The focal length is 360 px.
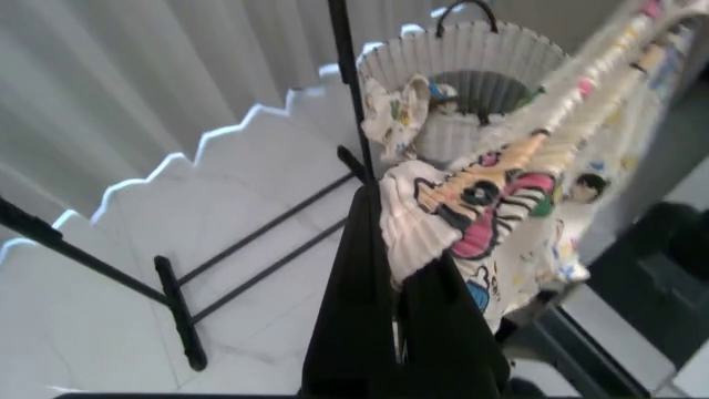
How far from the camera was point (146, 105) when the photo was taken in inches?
46.55

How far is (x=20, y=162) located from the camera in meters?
1.070

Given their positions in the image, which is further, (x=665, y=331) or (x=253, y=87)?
(x=253, y=87)

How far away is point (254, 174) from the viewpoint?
1330 mm

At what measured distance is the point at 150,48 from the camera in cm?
111.1

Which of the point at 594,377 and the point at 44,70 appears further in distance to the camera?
the point at 44,70

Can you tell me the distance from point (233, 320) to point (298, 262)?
0.251 m

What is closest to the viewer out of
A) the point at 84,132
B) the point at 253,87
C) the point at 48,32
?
the point at 48,32

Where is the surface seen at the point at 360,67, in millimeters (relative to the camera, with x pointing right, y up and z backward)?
(20, 339, -893)

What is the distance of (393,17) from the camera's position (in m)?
1.531

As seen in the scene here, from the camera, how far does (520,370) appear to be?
447 mm

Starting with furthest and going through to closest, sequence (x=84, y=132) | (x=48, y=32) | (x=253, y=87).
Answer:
(x=253, y=87)
(x=84, y=132)
(x=48, y=32)

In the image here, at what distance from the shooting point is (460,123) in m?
0.744

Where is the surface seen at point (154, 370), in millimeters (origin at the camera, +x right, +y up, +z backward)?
(-551, -467, -988)

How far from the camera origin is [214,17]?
45.12 inches

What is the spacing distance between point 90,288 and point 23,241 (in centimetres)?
36.3

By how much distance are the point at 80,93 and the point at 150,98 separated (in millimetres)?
188

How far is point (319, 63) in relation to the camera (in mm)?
1462

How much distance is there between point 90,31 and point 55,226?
729 mm

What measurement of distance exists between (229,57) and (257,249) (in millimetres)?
693

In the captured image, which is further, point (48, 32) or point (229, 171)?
point (229, 171)

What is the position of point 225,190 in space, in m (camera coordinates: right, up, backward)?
(-0.464, 0.046, -1.305)

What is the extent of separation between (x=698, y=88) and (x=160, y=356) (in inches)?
76.06
